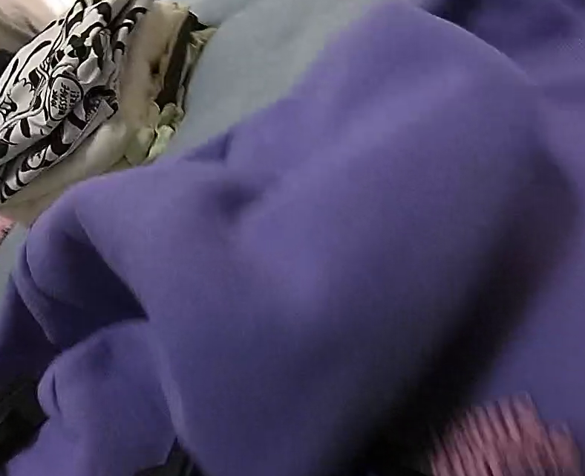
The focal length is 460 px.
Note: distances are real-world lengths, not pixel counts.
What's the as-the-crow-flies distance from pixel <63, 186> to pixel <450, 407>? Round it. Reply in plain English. Looks like 50cm.
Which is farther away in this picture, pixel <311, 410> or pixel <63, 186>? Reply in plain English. Pixel <63, 186> is further.
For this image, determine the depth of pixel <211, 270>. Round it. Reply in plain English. It's 10cm away.
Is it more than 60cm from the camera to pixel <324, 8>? no
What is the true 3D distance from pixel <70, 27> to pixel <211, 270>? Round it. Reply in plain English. Around 51cm.
